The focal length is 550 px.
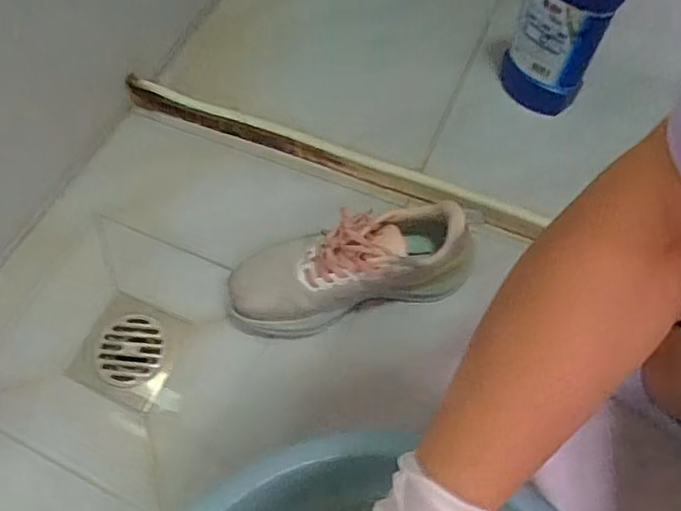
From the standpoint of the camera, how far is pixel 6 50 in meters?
0.700

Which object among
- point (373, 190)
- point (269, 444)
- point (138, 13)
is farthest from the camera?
point (138, 13)

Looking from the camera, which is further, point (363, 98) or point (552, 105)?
point (363, 98)

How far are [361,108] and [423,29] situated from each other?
268mm

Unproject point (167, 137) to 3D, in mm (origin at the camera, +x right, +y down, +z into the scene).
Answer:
(-228, -154, 717)

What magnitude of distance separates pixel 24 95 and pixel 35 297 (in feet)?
1.036

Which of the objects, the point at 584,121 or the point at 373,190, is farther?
the point at 584,121

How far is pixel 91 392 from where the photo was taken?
54.0cm

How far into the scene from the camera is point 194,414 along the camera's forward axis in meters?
0.538

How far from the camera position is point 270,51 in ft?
2.760

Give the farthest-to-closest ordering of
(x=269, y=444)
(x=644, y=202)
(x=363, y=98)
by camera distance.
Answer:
(x=363, y=98) → (x=269, y=444) → (x=644, y=202)

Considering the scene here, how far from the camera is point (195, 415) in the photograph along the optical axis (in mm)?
538

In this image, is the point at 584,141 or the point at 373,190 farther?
the point at 584,141

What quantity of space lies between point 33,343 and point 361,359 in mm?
347

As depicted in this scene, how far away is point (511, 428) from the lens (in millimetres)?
279

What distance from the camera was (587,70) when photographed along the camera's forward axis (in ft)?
2.174

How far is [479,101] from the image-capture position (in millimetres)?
713

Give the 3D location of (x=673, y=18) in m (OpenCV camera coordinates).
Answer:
(0.413, -0.294, 0.709)

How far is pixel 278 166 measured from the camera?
2.259ft

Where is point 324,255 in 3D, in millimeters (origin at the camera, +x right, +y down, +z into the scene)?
(-17, 0, 548)

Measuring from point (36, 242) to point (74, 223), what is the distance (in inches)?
1.93

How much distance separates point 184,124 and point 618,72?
21.51 inches

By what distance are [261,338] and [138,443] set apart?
154 millimetres
